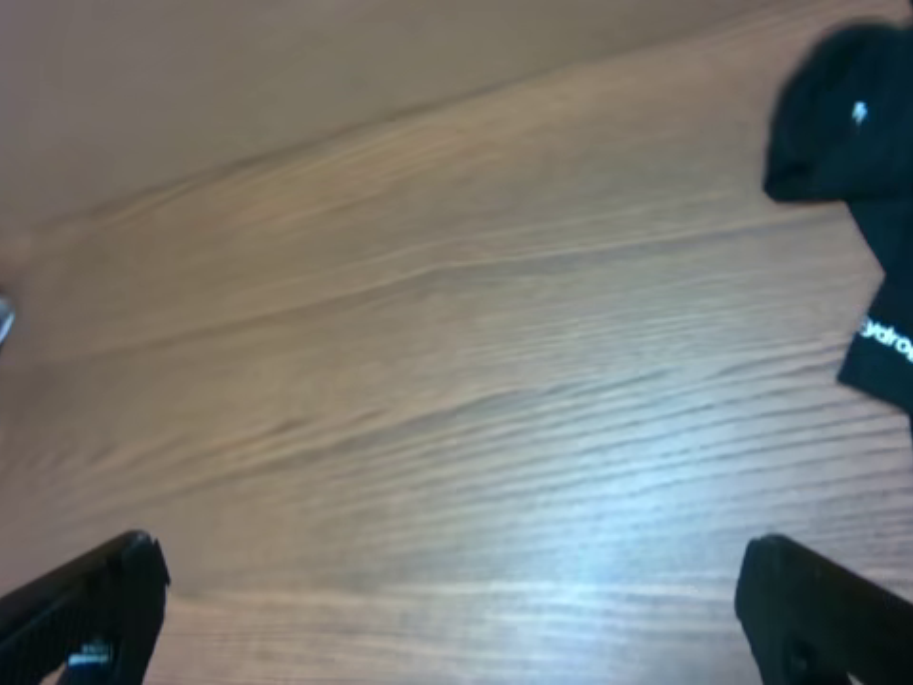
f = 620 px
[request] In the direction the gripper is pointing, how far off is the small white logo at pixel <872, 332>? I need it in m. Roughly is fine. Format: JSON
[reply] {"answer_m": 0.24}
[request] Horizontal alignment with the small white logo at pixel <872, 332> requires moving which way, left or right? Format: JSON
[reply] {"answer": "right"}
